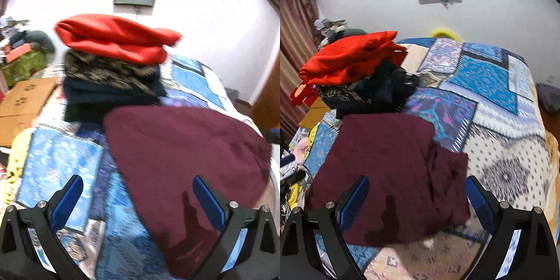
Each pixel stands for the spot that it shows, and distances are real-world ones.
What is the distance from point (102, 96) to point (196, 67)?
666 millimetres

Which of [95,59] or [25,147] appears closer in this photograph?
[95,59]

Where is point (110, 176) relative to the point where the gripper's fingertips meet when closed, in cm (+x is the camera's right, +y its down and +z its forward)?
(-5.6, 3.8, 11.7)

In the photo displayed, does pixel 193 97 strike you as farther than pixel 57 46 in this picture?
No

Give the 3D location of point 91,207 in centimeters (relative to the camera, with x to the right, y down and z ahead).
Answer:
(-9.1, 12.7, 21.6)

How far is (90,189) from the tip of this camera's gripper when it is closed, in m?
0.161

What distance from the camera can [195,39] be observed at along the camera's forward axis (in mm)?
1058

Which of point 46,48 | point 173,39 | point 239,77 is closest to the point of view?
point 173,39

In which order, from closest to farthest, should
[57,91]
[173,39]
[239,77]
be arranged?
[173,39] < [57,91] < [239,77]

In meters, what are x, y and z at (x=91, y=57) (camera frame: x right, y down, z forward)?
(-0.087, -0.147, 0.191)

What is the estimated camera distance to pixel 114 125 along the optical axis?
25.1 centimetres

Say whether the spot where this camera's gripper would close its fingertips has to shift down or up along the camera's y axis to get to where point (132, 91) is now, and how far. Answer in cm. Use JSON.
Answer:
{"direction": "up", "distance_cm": 13.4}

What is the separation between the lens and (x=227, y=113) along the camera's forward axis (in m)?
0.479

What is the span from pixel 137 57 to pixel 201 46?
149.2 centimetres

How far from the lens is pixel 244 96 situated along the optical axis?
5.205 feet

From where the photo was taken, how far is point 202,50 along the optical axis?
3.777ft

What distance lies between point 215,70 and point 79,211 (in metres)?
1.886

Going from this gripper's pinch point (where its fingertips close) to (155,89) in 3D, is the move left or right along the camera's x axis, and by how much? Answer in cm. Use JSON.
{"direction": "right", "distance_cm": 3.7}

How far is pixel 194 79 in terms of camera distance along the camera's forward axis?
0.599 m

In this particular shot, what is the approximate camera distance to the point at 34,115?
42.2 cm

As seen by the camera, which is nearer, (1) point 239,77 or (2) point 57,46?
(2) point 57,46

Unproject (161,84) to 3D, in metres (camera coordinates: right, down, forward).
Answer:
(0.052, -0.133, 0.296)

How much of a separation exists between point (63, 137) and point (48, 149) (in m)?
0.049

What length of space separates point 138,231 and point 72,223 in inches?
5.10

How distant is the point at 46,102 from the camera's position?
0.505 metres

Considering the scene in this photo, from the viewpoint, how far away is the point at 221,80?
4.727 ft

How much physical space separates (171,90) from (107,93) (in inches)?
9.73
